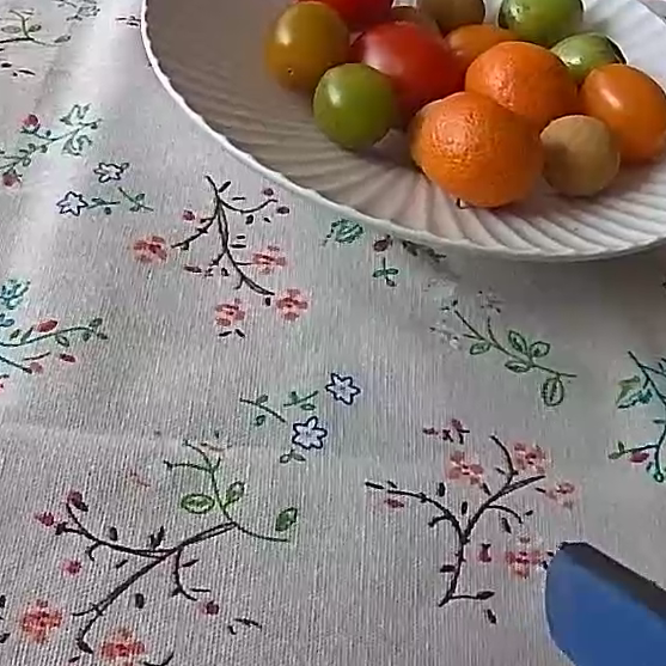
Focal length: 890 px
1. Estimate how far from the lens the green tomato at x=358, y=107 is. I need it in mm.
267
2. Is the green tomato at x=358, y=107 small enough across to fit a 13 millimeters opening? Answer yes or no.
no
